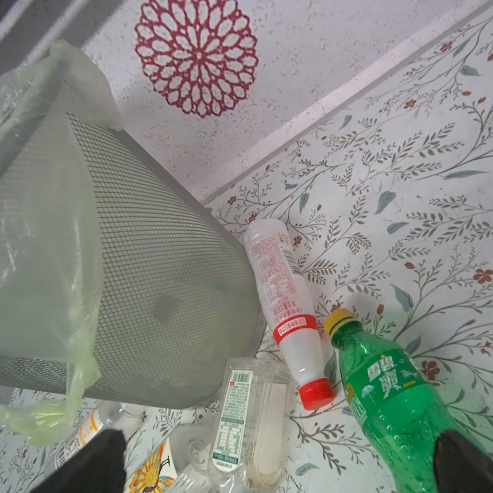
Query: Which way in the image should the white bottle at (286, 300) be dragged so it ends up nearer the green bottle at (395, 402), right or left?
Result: Right.
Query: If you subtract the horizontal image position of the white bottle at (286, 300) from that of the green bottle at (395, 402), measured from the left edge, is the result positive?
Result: Yes.
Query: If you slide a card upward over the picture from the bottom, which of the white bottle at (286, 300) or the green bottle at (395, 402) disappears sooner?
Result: The green bottle.
